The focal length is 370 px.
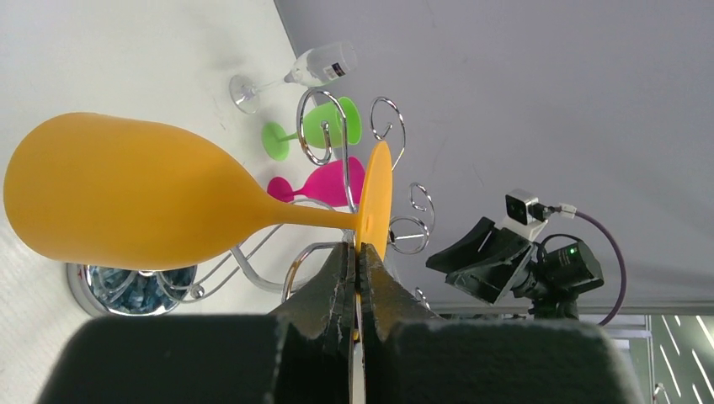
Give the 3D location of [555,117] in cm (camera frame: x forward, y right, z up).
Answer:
(76.9, 40.8, 18.6)

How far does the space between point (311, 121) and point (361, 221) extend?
1.693ft

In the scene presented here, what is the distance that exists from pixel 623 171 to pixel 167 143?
90.3cm

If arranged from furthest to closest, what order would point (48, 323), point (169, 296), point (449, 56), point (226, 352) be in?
1. point (449, 56)
2. point (169, 296)
3. point (48, 323)
4. point (226, 352)

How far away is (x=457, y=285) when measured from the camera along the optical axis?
487mm

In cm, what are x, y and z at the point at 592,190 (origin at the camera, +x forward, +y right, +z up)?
(81.6, 51.8, 3.3)

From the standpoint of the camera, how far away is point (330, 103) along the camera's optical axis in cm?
61.8

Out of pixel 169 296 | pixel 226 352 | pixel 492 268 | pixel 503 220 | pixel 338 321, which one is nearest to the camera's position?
pixel 226 352

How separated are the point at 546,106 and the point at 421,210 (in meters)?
0.383

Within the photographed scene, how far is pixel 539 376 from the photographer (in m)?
0.030

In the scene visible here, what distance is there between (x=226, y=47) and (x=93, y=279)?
0.435 metres

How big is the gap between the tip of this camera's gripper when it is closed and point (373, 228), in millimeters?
14

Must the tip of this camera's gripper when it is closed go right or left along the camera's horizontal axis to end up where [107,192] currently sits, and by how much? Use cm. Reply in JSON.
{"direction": "left", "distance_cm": 8.6}

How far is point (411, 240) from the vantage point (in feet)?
3.428

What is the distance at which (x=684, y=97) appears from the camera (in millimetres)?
679

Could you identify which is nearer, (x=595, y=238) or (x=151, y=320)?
(x=151, y=320)

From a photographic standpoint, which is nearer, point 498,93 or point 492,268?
point 492,268

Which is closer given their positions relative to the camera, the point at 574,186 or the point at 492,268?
the point at 492,268

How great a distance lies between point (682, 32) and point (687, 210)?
0.371 meters

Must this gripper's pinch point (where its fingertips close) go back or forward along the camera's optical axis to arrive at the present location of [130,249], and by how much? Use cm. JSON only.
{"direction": "back", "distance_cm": 2.0}

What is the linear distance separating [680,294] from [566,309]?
54.9 centimetres

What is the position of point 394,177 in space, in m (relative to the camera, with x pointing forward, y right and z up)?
(0.958, 0.083, 0.074)

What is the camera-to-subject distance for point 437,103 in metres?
0.832

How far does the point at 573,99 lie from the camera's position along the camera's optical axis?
29.20 inches

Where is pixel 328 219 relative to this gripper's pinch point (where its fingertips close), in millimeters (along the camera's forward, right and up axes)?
(-1, -12, 13)

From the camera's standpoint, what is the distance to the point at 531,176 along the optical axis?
84.4cm

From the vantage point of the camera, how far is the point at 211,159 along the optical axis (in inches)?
5.46
